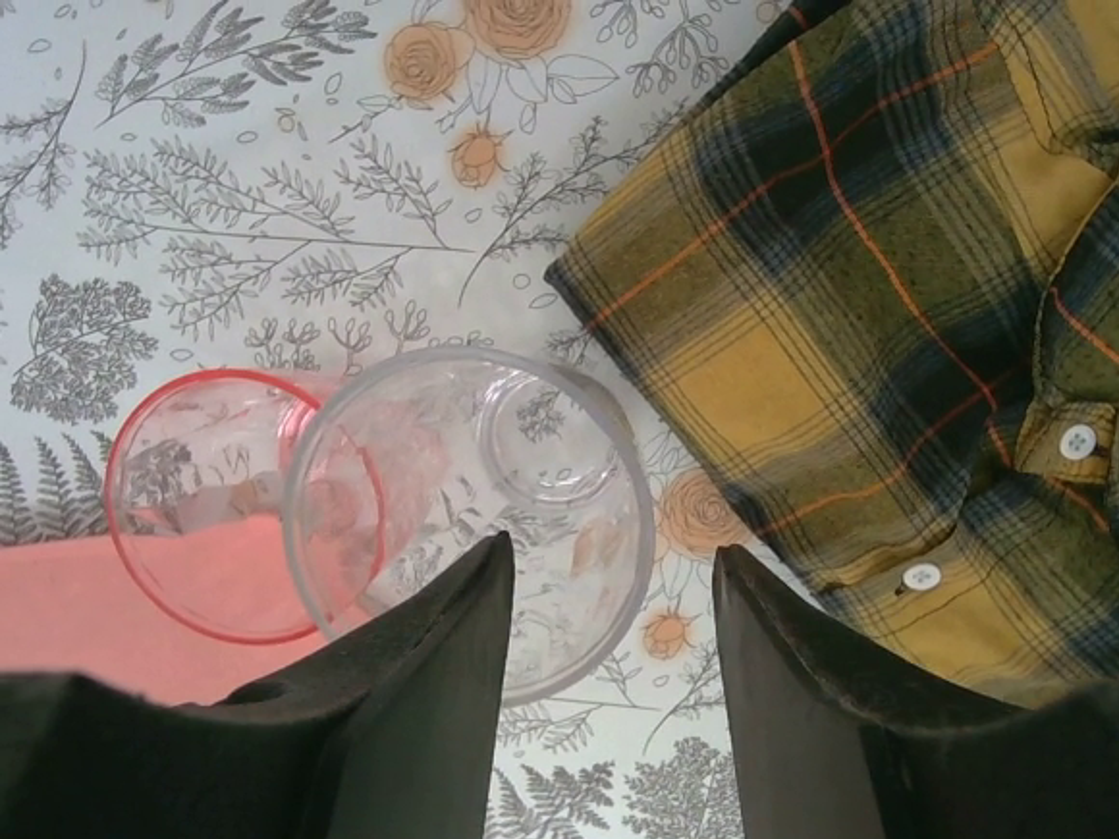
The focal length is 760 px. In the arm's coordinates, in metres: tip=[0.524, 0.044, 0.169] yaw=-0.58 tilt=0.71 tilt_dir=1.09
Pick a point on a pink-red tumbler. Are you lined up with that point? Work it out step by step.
Pink-red tumbler: pixel (211, 502)
Going straight down, the gripper lands at: (652, 446)
Error right in the image ≈ -0.184 m
Error up in the image ≈ -0.025 m
Image right, in the arm's axes = (cos(yaw), sin(yaw)) = (cos(-0.58), sin(-0.58)) = (0.836, -0.548)
Image up, in the arm's axes = (-sin(yaw), cos(yaw)) = (0.548, 0.836)
Move = error right * image right + error up * image up = -0.184 * (0.836, -0.548) + (-0.025) * (0.548, 0.836) = (-0.168, 0.080) m
New position = tip + move = (0.524, 0.044) + (-0.168, 0.080) = (0.356, 0.124) m
Distance to move = sqrt((-0.168)^2 + 0.080^2) = 0.186 m
Lined up (within 0.02 m)? 0.186 >= 0.02, so no
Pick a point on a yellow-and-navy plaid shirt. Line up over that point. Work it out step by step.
Yellow-and-navy plaid shirt: pixel (927, 290)
Going straight down, the gripper lands at: (652, 446)
Error right in the image ≈ 0.092 m
Error up in the image ≈ 0.059 m
Image right, in the arm's axes = (cos(yaw), sin(yaw)) = (cos(-0.58), sin(-0.58)) = (0.836, -0.548)
Image up, in the arm's axes = (-sin(yaw), cos(yaw)) = (0.548, 0.836)
Move = error right * image right + error up * image up = 0.092 * (0.836, -0.548) + 0.059 * (0.548, 0.836) = (0.109, -0.001) m
New position = tip + move = (0.524, 0.044) + (0.109, -0.001) = (0.633, 0.043) m
Distance to move = sqrt(0.109^2 + (-0.001)^2) = 0.109 m
Lined up before the move (within 0.02 m)? 0.109 >= 0.02, so no
